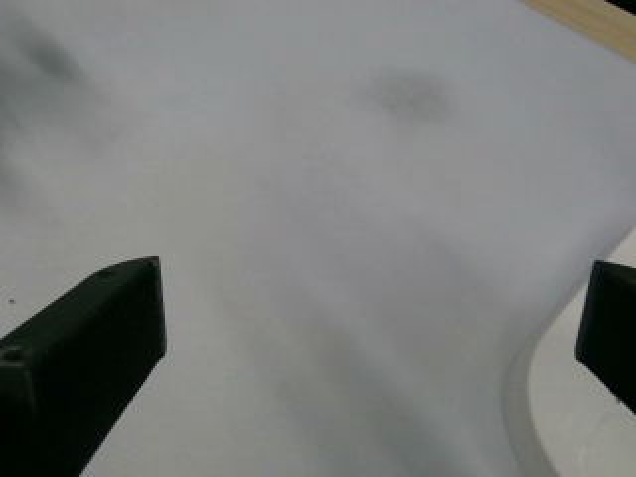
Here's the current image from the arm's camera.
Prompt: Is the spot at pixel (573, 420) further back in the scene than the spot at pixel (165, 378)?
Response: No.

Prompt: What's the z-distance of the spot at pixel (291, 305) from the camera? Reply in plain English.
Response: That's 237 millimeters.

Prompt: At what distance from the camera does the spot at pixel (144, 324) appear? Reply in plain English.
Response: 85 millimeters, roughly.

